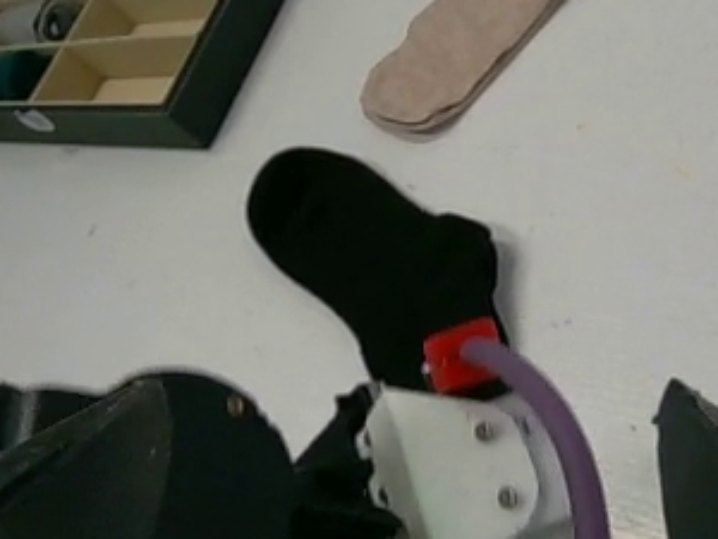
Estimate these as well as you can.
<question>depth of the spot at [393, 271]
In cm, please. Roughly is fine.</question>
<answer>52 centimetres.</answer>
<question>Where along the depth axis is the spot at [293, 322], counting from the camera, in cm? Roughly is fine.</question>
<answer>56 centimetres.</answer>
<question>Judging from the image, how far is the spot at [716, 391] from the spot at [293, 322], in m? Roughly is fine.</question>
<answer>0.25 metres.</answer>
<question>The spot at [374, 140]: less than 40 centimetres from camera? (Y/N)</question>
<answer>N.</answer>
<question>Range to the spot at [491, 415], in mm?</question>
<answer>264 millimetres.</answer>
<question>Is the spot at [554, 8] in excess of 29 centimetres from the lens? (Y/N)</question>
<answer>Y.</answer>
